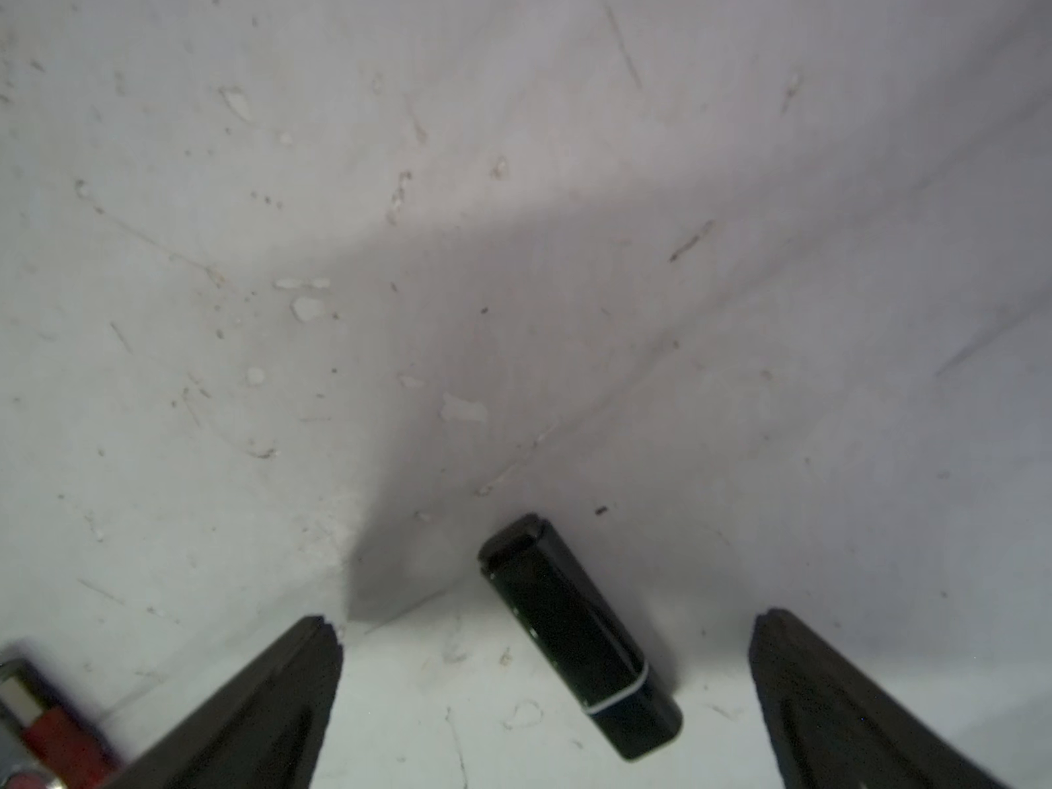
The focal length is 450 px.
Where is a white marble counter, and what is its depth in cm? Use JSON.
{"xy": [188, 271], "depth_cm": 8.9}
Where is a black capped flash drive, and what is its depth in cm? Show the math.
Position in the image: (579, 634)
Edge pixels: (502, 529), (663, 746)
Size in pixels = sqrt((663 - 502)^2 + (746 - 529)^2) = 270 px
Physical size ≈ 5.8 cm
Distance from the camera = focal length * physical size / size in pixels = 450 * 5.8 / 270 = 9.7 cm
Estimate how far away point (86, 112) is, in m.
0.08
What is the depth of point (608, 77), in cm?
7.7
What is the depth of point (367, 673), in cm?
10.8
